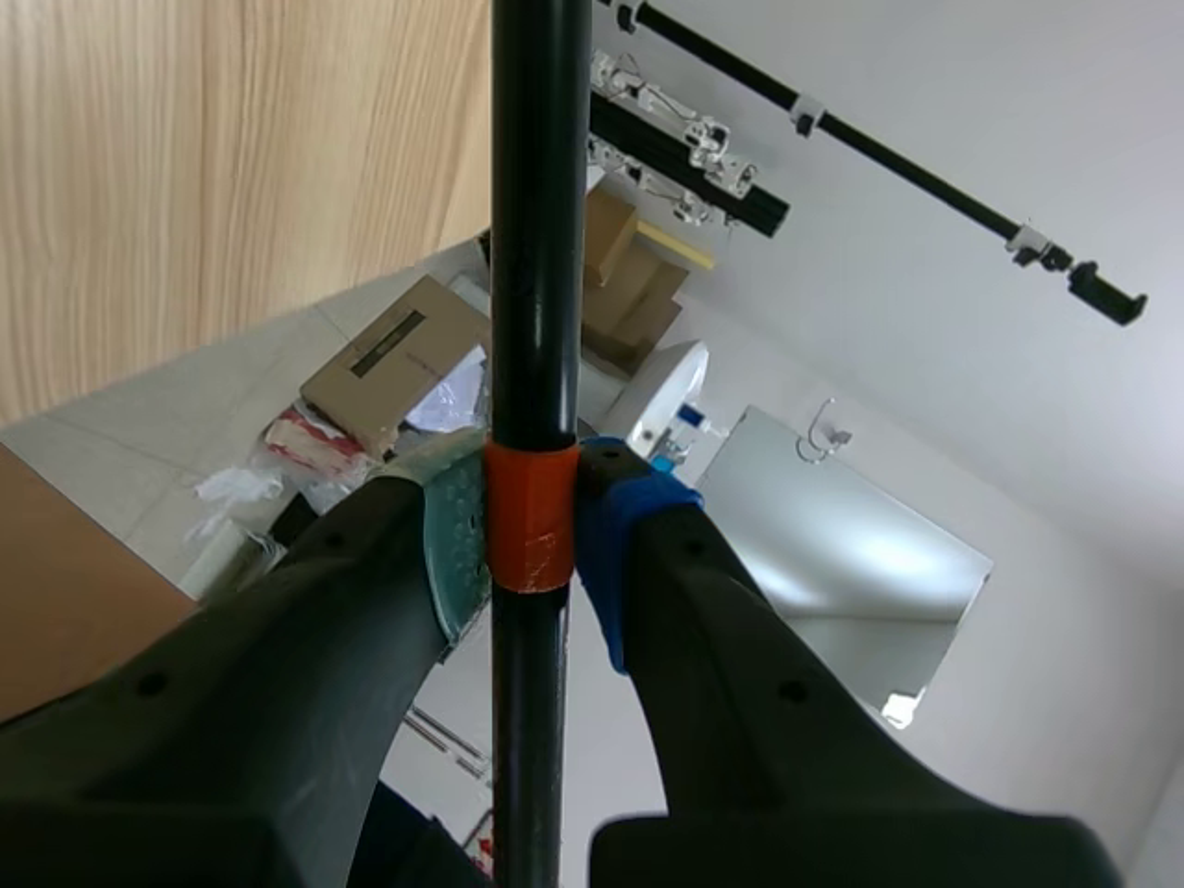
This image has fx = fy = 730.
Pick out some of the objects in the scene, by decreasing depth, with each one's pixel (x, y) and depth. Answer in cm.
cardboard box: [624, 319]; 227.5 cm
mirror: [881, 592]; 225.7 cm
cardboard box: [611, 222]; 209.1 cm
white sink: [672, 376]; 204.6 cm
cardboard box: [385, 370]; 185.3 cm
clear plastic bag: [320, 461]; 180.1 cm
clear plastic bag: [234, 489]; 178.6 cm
black metal rail: [761, 209]; 156.9 cm
black metal rail: [1083, 280]; 77.7 cm

